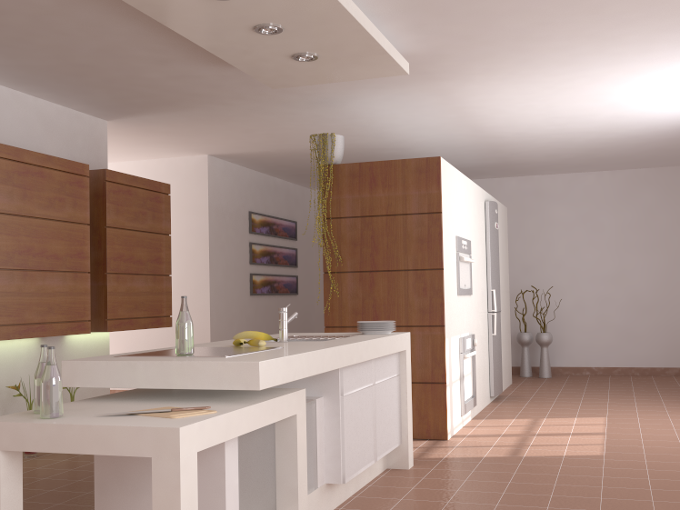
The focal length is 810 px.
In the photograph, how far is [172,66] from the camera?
5.15 m

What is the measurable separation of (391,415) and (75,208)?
8.80 feet

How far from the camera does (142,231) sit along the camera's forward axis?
6430 millimetres

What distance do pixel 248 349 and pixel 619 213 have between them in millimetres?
7450

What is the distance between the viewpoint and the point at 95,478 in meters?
2.99

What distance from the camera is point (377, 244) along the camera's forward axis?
5.83 metres

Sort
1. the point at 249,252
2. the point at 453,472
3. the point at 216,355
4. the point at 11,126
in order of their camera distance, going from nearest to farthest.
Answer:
the point at 216,355, the point at 453,472, the point at 11,126, the point at 249,252

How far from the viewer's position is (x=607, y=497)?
3.93 metres

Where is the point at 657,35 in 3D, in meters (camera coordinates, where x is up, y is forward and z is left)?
(1.28, 4.68, -1.85)

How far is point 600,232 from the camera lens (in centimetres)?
983

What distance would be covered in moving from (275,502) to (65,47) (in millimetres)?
2982

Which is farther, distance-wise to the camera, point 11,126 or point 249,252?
point 249,252

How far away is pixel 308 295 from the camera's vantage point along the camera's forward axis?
10.8m

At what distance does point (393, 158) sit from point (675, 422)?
3990 mm

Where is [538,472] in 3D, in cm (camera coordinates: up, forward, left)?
(-123, 453, -113)

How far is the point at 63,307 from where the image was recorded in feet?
17.9

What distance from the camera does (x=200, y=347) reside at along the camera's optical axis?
363 centimetres

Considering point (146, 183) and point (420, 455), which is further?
point (146, 183)

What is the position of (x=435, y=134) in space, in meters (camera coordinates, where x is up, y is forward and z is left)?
(1.11, 7.41, -0.88)

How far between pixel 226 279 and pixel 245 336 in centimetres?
489

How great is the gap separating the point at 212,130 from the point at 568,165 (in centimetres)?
444

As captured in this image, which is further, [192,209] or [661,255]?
[661,255]

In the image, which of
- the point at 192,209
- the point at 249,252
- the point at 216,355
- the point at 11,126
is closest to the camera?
the point at 216,355
